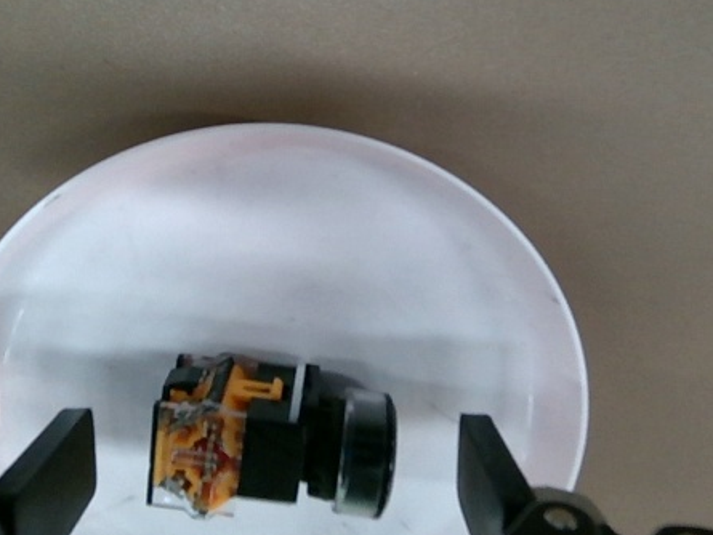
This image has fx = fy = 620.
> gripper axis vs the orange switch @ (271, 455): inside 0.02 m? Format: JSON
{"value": true}
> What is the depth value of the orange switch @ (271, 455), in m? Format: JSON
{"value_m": 0.166}
